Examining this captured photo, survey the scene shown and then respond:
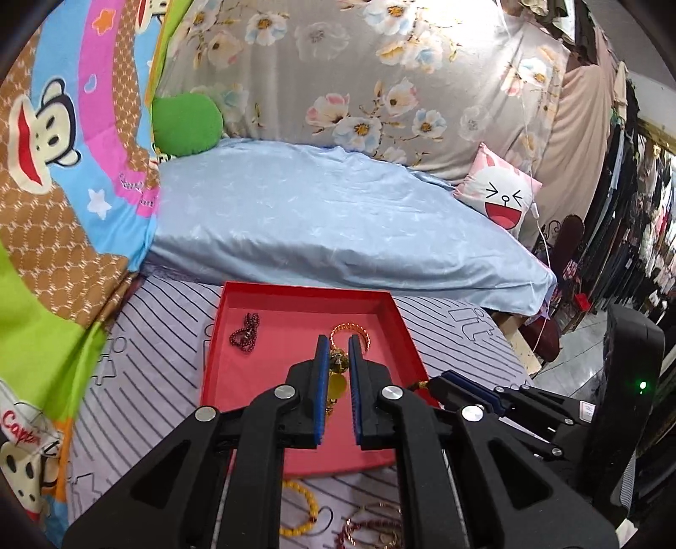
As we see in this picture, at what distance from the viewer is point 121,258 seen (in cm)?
30.3

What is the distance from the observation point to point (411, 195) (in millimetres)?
896

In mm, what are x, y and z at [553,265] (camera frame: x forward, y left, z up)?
(1105, -1227, 53)

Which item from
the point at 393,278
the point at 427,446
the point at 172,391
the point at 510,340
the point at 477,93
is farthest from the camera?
the point at 477,93

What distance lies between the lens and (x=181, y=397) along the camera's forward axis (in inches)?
8.91

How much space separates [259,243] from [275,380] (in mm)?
251

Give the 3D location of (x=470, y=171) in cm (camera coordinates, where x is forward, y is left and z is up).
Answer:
(107.3, -64.3, 50.0)

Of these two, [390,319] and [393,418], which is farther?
[390,319]

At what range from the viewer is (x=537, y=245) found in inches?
46.78

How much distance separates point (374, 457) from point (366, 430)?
22.1 centimetres

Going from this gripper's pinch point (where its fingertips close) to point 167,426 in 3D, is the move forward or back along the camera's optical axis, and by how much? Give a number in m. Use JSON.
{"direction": "forward", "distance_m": 0.063}

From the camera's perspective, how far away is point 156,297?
0.32 meters

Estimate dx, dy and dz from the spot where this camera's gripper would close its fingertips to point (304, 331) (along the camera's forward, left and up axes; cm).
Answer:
(21.9, 4.5, -4.3)

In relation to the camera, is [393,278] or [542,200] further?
[542,200]

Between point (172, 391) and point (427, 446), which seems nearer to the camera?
point (427, 446)

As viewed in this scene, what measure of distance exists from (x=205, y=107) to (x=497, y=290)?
121.2cm

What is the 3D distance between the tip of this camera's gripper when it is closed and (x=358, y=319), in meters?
0.26

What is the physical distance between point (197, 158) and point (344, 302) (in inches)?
30.42

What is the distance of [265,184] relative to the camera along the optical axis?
0.66 metres

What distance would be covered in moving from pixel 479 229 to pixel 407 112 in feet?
2.03

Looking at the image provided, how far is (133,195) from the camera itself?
1.282 feet

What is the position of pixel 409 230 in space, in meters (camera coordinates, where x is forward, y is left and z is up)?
(0.632, -0.180, 0.111)

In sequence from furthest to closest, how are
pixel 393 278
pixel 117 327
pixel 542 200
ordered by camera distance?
1. pixel 542 200
2. pixel 393 278
3. pixel 117 327

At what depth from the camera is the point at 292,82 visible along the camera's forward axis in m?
0.84

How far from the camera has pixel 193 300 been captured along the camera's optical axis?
0.34 m

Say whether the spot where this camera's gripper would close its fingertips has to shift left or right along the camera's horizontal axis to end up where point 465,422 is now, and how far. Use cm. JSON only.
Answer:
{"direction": "right", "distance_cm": 3.6}

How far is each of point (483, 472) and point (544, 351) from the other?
51.47 inches
